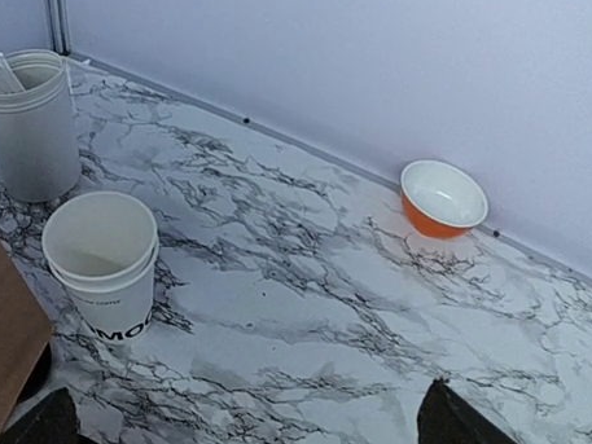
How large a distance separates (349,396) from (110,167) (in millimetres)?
400

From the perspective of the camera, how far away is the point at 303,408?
1.227ft

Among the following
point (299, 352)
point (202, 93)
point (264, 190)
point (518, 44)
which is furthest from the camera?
point (202, 93)

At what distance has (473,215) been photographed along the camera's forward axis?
1.744ft

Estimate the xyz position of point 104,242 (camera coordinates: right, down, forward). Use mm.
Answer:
(-151, 18, 331)

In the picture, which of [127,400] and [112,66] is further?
[112,66]

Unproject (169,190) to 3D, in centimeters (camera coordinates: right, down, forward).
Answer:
(-15.5, -3.7, 53.0)

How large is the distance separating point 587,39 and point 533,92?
9.5 cm

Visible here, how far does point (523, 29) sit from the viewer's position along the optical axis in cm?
43.0

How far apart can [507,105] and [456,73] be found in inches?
2.91

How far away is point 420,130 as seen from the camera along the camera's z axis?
0.568 meters

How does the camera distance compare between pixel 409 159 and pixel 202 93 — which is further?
pixel 202 93

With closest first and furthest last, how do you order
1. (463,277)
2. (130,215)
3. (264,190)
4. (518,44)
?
(130,215)
(518,44)
(463,277)
(264,190)

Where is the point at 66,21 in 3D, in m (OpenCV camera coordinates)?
(-0.442, -0.391, 0.729)

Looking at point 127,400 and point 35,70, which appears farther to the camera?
point 35,70

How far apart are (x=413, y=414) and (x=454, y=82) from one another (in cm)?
37.8

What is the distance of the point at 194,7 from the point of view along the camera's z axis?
60.0 centimetres

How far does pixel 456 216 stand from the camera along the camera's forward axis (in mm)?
547

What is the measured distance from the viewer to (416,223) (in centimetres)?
53.9

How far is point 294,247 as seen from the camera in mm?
503

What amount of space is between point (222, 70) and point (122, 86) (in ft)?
0.584

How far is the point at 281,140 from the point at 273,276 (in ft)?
0.841

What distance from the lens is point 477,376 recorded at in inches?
16.67
